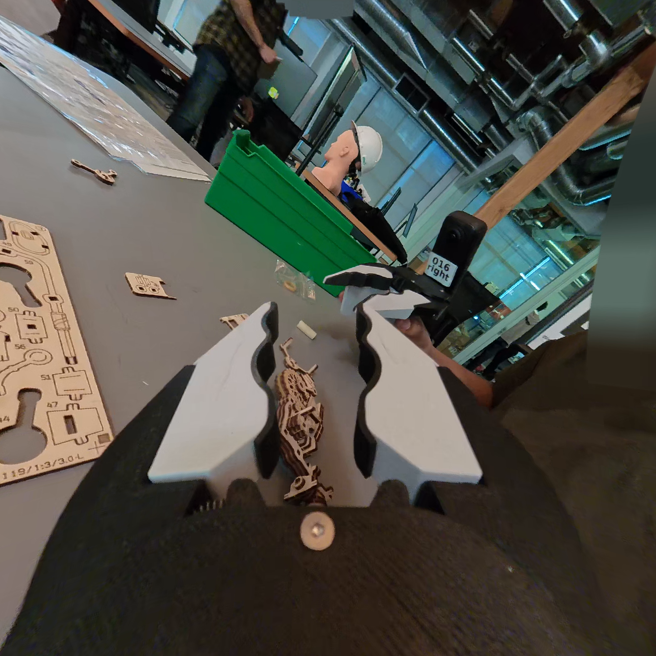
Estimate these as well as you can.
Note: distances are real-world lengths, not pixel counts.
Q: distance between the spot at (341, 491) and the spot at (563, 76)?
~3.77 m
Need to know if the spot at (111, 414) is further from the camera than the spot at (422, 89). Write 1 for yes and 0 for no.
0
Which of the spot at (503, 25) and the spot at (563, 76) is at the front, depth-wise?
the spot at (563, 76)
